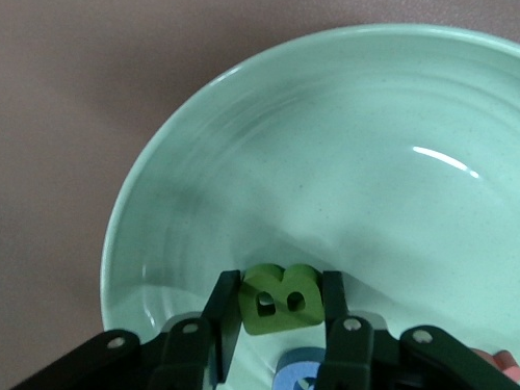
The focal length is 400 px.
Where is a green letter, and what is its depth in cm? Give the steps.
Pixel: (276, 299)
Edges: (238, 302), (320, 293)
Apparent span = √((320 − 238)² + (302 − 293)²) = 82 px
Actual span ≈ 3.0 cm
Depth = focal length × actual span ÷ apparent span = 400 × 3.0 ÷ 82 = 14.6 cm
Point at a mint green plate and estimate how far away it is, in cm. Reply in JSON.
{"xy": [409, 197], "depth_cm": 14.8}
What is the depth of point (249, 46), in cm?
14.4
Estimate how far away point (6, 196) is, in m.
0.16
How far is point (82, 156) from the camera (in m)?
0.16
